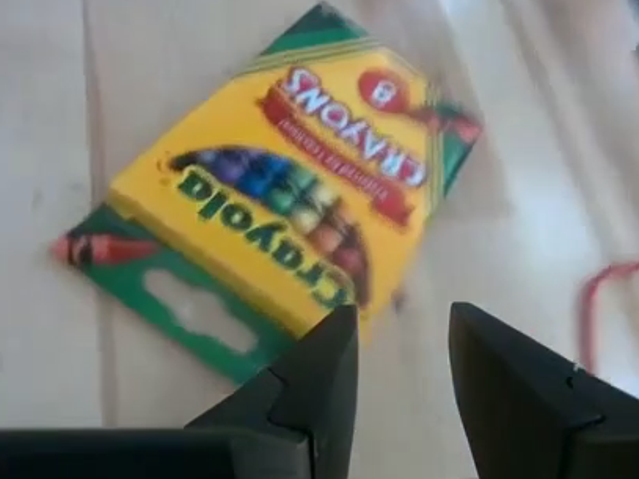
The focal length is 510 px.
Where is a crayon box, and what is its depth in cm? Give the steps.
Position in the image: (273, 203)
Edge pixels: (185, 118), (392, 296)
Apparent span = sqrt((392 - 185)^2 + (296 - 118)^2) = 273 px
Real span ≈ 7.3 cm
Depth = focal length * real span / apparent span = 510 * 7.3 / 273 = 13.6 cm
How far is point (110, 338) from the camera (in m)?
0.114
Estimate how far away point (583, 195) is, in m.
0.198
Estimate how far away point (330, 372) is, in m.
0.072
